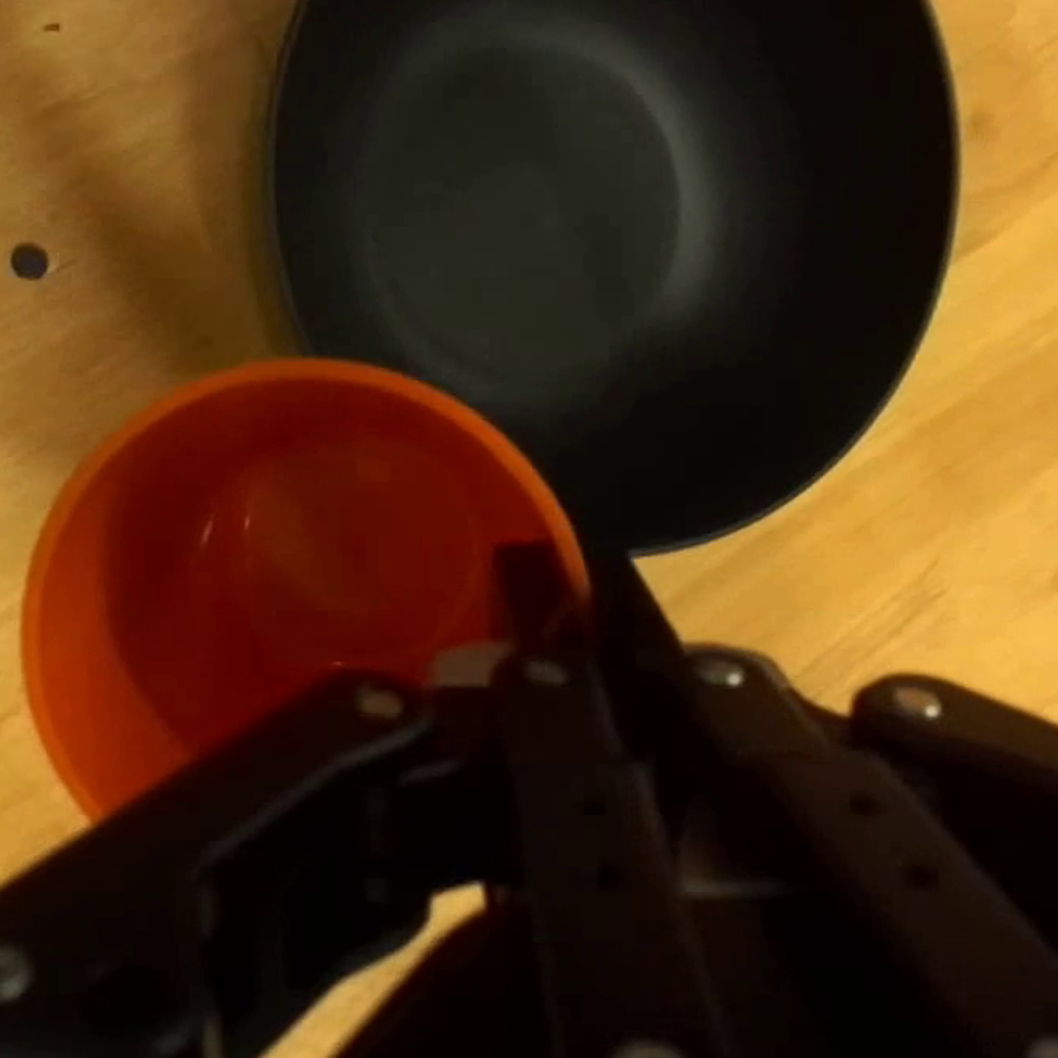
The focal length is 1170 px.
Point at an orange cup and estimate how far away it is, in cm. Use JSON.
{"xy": [278, 529], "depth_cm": 21.0}
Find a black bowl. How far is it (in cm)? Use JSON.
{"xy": [612, 149], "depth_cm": 32.5}
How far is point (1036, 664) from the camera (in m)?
0.39
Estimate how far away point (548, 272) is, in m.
0.33
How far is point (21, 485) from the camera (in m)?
0.30
